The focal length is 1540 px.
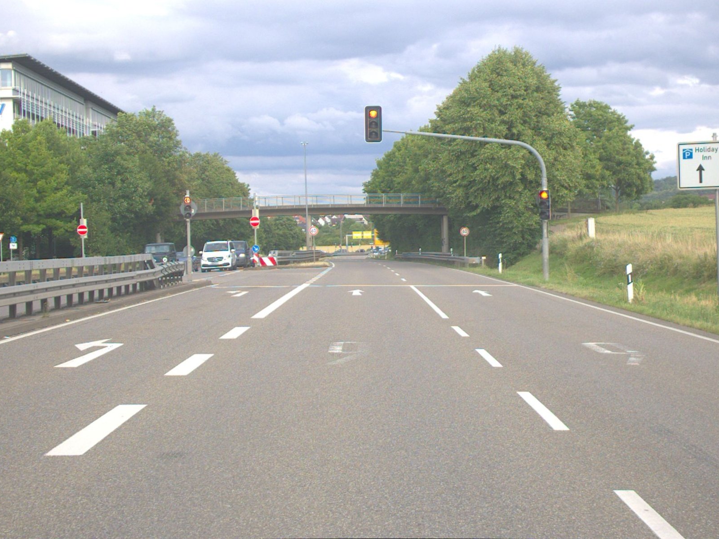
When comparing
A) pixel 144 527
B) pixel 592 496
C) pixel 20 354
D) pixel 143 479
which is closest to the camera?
pixel 144 527

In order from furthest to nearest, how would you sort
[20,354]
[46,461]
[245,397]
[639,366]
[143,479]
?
[20,354]
[639,366]
[245,397]
[46,461]
[143,479]

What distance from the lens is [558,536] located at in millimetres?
7869

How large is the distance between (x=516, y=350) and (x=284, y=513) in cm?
1246

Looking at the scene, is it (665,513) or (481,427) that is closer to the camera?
(665,513)

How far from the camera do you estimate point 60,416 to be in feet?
43.1

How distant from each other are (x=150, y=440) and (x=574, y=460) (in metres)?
3.18

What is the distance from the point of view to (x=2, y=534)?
25.9 feet

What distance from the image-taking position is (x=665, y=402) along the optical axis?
14.3 m

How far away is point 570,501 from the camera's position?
8.89 m

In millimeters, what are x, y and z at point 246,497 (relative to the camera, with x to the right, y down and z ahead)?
(-663, 1320, 9006)

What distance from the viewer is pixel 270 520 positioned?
827 cm

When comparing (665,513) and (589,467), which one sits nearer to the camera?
(665,513)

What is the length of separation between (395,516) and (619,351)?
12.6 metres

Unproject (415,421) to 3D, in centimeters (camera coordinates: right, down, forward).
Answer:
(46, 125, 1266)

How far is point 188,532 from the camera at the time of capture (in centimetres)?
799

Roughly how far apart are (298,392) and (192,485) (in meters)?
5.68

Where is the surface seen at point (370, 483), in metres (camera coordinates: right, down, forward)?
(0.07, 1.31, 9.50)

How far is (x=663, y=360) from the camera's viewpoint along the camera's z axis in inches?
743

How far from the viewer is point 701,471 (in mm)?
10052

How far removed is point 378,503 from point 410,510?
0.86 ft

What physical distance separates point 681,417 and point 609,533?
536 centimetres
